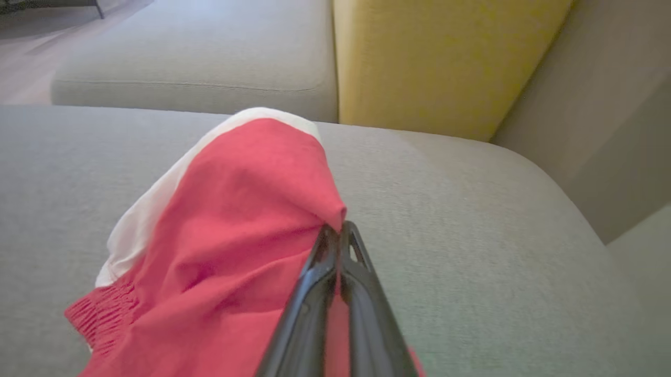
The surface at column 154, row 144 lies at a distance from the surface at column 521, row 231 of about 39.8 centimeters.
The surface at column 539, row 120 and the surface at column 523, row 274 sit about 33.1 centimeters from each other.
Seen from the camera, the surface at column 518, row 130 lies further off than the surface at column 530, row 185 by about 13.3 centimeters.
The estimated depth of the surface at column 539, row 120 from the camera is 41.6 centimeters.
When the surface at column 511, row 167 and the surface at column 523, row 274 are compared by camera distance, the farther is the surface at column 511, row 167.
From the lens, the surface at column 154, row 144 is about 27.8 centimeters away.
The surface at column 521, row 231 sits 25.7 centimeters from the camera.
